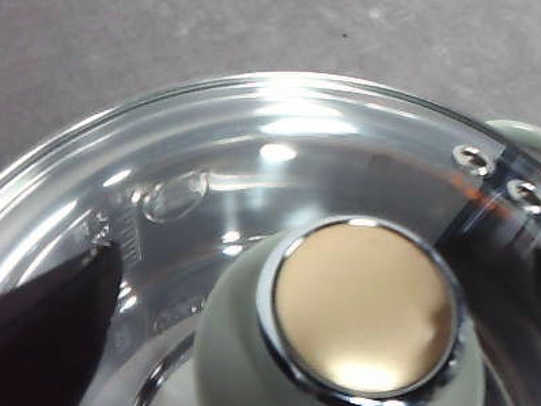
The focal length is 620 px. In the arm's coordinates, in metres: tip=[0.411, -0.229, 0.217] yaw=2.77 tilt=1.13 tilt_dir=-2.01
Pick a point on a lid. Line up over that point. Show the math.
Lid: pixel (182, 175)
Where the gripper would land: (325, 278)
Gap right in the image ≈ -0.045 m
Gap up in the image ≈ 0.075 m
Image right, in the arm's axes = (cos(yaw), sin(yaw)) = (cos(2.77), sin(2.77)) = (-0.932, 0.363)
Image up, in the arm's axes = (-sin(yaw), cos(yaw)) = (-0.363, -0.932)
Move = gap right × image right + gap up × image up = -0.045 × (-0.932, 0.363) + 0.075 × (-0.363, -0.932) = (0.015, -0.086) m
Goal = tip + move = (0.411, -0.229) + (0.015, -0.086) = (0.426, -0.315) m
Distance to move = √(0.015² + (-0.086)²) = 0.087 m
Lined up to begin with (within 0.02 m)? 0.087 ≥ 0.02, so no
